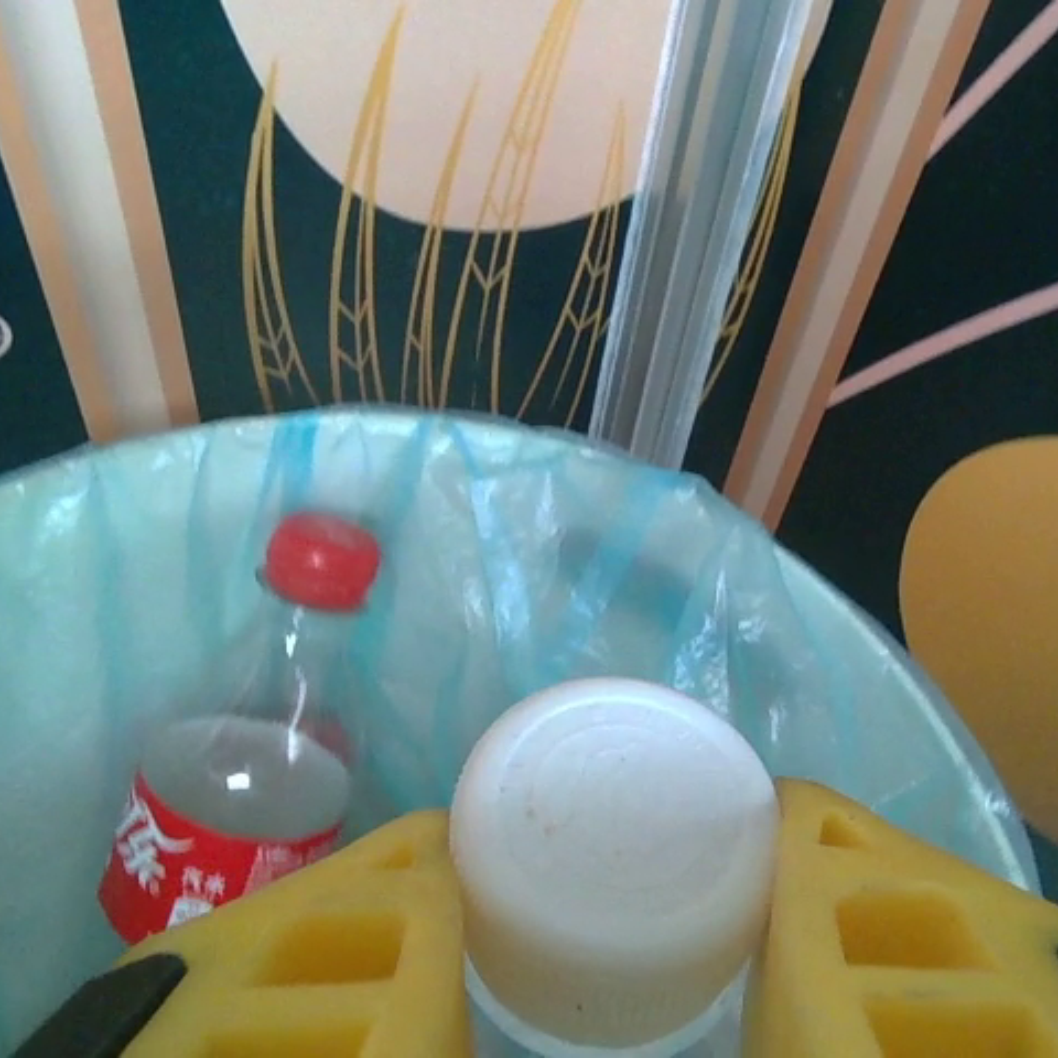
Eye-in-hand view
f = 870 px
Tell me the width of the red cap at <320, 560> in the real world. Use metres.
around 0.030 metres
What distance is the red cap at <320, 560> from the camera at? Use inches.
around 9.3 inches
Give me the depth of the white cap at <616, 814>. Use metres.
around 0.080 metres
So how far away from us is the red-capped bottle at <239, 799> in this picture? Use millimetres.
around 243 millimetres
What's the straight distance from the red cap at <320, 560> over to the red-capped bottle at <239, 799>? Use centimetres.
around 7.2 centimetres
